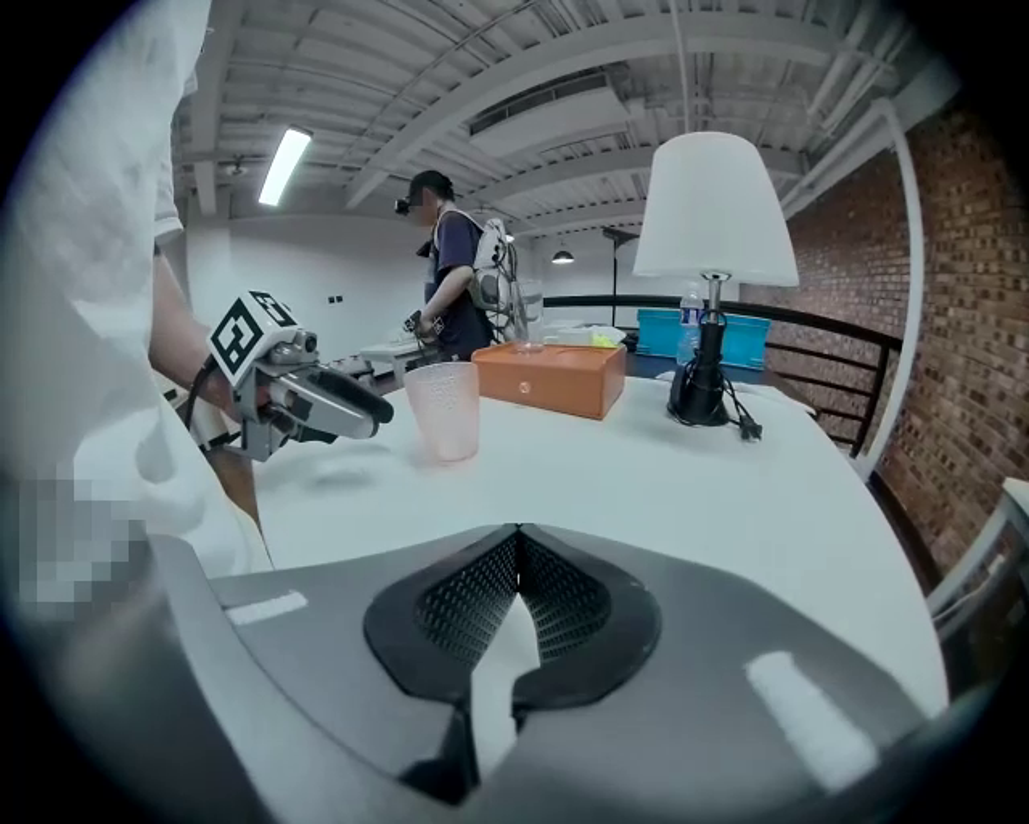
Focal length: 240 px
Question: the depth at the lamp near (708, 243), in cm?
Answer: It's roughly 17.3 cm from the lens.

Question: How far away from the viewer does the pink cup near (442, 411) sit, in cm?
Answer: Close to 22.5 cm.

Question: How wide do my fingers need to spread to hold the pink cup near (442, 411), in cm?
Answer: Approximately 6.5 cm.

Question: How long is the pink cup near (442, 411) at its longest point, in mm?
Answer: About 122 mm.

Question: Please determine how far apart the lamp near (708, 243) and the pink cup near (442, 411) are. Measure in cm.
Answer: My estimate is 30.8 cm.

